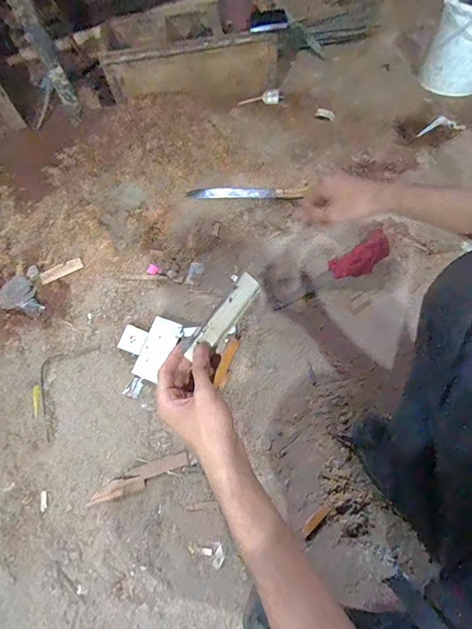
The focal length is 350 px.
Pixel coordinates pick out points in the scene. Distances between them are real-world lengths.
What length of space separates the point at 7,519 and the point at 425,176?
111.5cm

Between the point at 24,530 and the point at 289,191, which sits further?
the point at 289,191

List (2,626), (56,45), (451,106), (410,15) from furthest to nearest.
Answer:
(410,15) > (451,106) > (56,45) > (2,626)

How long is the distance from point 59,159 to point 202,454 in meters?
0.884

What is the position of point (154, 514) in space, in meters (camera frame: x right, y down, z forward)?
(-0.140, 0.345, 0.607)

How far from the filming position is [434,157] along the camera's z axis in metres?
0.874

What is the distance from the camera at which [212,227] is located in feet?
2.656

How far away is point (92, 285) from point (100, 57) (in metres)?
0.554

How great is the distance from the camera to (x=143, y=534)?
0.595m

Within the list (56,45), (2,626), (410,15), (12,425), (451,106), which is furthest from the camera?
(410,15)

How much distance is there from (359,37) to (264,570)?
127.5 centimetres

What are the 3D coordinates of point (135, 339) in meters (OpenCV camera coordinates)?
(-0.203, 0.051, 0.714)

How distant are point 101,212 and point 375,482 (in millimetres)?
810

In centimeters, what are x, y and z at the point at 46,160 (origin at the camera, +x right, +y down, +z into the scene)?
(-49.0, -39.8, 90.7)

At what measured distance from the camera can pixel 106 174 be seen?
88.4 centimetres

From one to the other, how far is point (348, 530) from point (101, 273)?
27.28 inches

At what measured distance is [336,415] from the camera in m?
0.654

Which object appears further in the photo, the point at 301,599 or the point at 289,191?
the point at 289,191

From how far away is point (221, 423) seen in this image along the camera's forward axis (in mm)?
351

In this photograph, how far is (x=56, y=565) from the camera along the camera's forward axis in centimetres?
57.9

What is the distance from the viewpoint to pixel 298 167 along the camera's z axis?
2.830ft

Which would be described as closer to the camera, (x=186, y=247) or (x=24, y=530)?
(x=24, y=530)

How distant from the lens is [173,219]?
0.811 m
